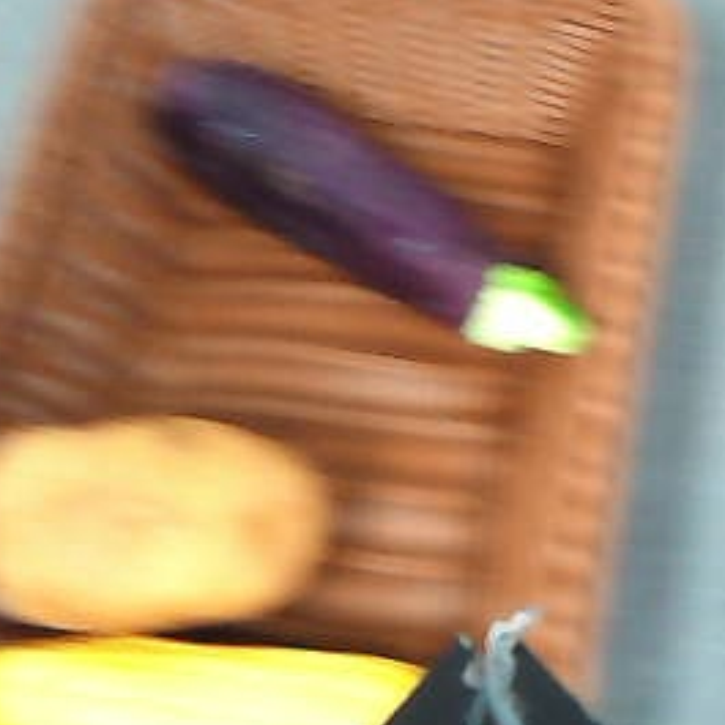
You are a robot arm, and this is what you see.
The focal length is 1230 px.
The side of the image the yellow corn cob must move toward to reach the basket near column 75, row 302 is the left.
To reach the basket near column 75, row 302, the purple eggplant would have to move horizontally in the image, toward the left.
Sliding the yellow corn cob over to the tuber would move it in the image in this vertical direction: up.
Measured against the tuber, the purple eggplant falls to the right in the image.
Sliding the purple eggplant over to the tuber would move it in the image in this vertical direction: down.
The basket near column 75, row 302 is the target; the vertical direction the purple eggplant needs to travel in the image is down.
